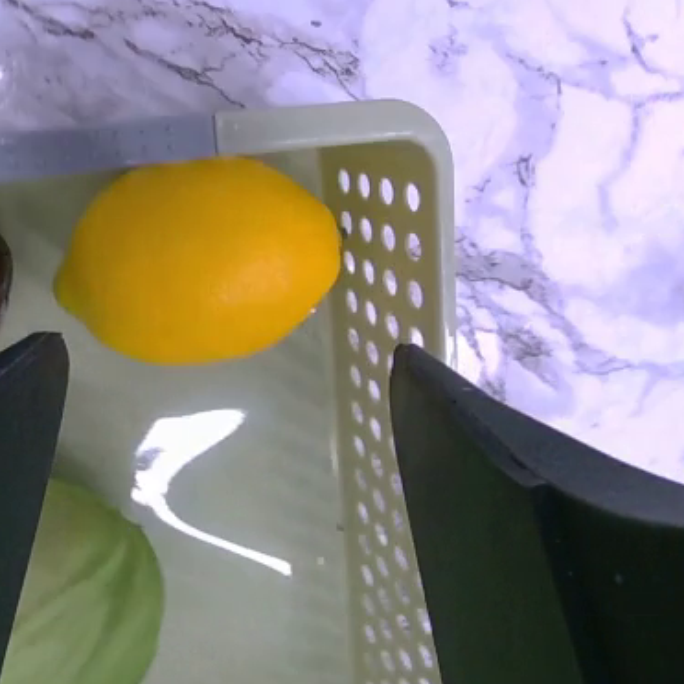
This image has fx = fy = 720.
fingertips—the yellow fruit at x=197, y=262 distance? Roughly is fine.
About 6 cm
Looking at the image, how far left or right of the fingertips is the green cabbage at x=83, y=648? Roughly is fine.
4 cm left
How far is the green cabbage at x=83, y=648 from me, looking through this camera? Roughly is fine.
About 20 cm
